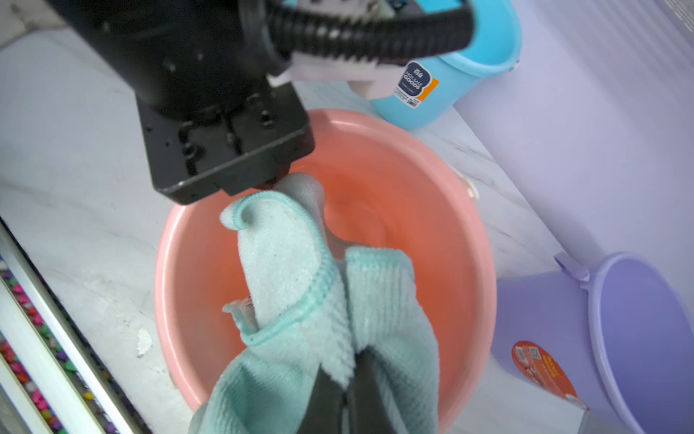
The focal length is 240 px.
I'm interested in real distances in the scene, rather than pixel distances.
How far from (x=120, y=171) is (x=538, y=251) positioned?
2.495 ft

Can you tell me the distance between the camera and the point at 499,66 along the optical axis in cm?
34.3

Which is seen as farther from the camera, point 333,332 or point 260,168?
point 260,168

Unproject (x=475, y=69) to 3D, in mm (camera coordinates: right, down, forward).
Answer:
(185, -186, 339)

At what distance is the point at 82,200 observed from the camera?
0.30m

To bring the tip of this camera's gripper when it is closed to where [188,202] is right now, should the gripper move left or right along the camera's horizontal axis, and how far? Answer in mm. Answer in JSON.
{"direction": "left", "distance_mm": 65}

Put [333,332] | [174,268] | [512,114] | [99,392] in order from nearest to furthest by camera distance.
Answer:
[333,332] < [174,268] < [99,392] < [512,114]

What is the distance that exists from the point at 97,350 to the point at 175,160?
319 millimetres

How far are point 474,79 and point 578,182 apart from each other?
0.33 metres

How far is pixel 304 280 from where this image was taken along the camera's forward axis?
83 millimetres

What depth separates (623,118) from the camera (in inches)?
15.66

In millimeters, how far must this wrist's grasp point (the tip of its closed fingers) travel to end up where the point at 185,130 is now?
104

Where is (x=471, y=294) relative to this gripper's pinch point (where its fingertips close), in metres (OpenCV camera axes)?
(0.087, 0.001, 0.071)

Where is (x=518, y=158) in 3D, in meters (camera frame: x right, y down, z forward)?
(0.399, -0.114, 0.550)

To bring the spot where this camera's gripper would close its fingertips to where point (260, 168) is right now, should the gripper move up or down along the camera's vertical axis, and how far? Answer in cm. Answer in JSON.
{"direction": "up", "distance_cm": 6.9}

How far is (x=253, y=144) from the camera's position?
0.10m

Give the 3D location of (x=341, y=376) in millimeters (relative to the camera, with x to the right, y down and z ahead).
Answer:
(0, 44, 69)

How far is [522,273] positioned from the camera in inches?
19.41

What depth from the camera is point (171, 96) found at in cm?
8.5

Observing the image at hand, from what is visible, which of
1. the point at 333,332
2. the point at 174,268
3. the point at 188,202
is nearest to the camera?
the point at 333,332

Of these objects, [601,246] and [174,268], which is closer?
[174,268]

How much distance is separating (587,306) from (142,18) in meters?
0.43

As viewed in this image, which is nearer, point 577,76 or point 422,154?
point 422,154

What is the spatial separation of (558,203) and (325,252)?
0.67 metres

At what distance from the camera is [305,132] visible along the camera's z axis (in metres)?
0.10

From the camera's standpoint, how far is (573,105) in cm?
43.5

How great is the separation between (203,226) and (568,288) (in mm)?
419
